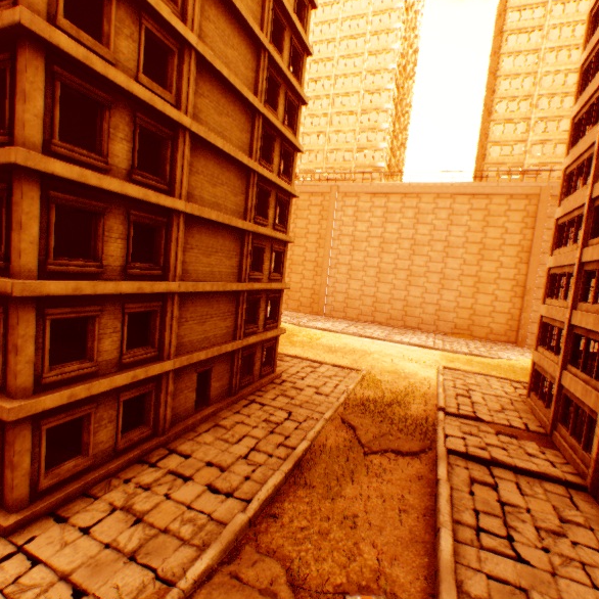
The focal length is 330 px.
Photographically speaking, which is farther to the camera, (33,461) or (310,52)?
(310,52)

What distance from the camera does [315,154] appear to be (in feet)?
185

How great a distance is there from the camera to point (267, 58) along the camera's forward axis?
16767 mm

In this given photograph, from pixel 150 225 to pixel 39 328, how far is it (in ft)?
15.7

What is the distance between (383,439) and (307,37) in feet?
78.8

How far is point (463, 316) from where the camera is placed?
3998 centimetres

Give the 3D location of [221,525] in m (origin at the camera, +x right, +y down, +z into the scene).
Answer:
(-2.23, 6.51, 9.54)

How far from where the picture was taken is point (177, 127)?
40.3 ft

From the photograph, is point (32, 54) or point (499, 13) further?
point (499, 13)

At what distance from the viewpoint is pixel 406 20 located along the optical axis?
54.0 metres

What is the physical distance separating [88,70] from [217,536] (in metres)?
13.2

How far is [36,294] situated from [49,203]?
2.43 m

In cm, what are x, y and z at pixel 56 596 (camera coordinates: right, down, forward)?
(-523, 641, 727)

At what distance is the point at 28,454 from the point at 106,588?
409 centimetres

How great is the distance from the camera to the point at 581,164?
17.3 m

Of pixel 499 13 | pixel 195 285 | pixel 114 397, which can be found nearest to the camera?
pixel 114 397

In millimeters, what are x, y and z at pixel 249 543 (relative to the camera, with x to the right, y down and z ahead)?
(-1347, 6713, 9107)

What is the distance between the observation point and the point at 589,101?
17149 mm

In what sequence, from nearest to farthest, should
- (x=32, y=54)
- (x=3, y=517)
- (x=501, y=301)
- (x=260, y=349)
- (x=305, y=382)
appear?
1. (x=32, y=54)
2. (x=3, y=517)
3. (x=260, y=349)
4. (x=305, y=382)
5. (x=501, y=301)

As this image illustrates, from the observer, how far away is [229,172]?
15494mm

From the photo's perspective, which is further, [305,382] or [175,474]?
[305,382]

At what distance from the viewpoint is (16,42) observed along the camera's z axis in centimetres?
816

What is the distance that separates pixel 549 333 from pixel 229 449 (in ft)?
61.4
